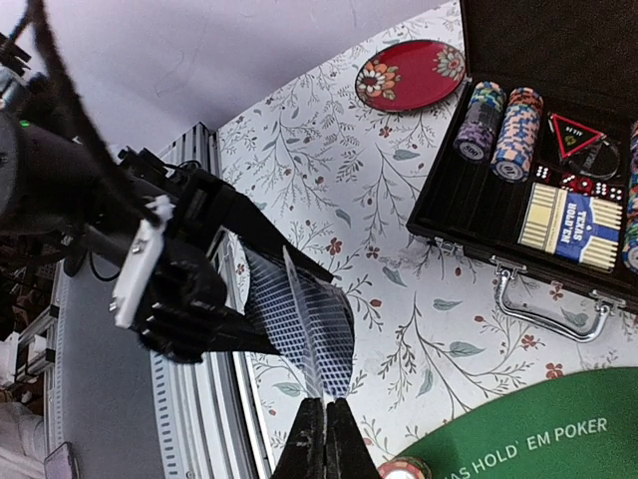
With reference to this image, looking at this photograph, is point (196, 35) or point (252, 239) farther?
point (196, 35)

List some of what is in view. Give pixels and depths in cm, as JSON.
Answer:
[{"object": "open black case", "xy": [469, 215], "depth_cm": 30.2}, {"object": "round red dish", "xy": [409, 75], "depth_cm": 43.1}]

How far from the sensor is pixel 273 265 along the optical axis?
193 millimetres

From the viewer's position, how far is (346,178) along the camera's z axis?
1.334 ft

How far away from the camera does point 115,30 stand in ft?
1.45

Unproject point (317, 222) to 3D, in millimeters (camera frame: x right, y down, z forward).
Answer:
(-4, -18, 398)

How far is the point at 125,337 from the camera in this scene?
472 millimetres

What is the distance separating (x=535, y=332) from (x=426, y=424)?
12.2cm

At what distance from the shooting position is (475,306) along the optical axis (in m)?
0.28

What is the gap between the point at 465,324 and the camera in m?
0.28

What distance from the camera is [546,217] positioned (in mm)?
254

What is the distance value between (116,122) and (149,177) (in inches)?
11.78

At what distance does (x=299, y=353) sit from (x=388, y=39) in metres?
0.53

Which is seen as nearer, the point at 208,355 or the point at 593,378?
the point at 593,378

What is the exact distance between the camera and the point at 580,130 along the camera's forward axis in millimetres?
266

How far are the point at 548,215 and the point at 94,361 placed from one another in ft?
2.28

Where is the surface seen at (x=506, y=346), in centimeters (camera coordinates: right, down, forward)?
(15.8, 9.3, 25.0)

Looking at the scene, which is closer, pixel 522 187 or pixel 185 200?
pixel 185 200
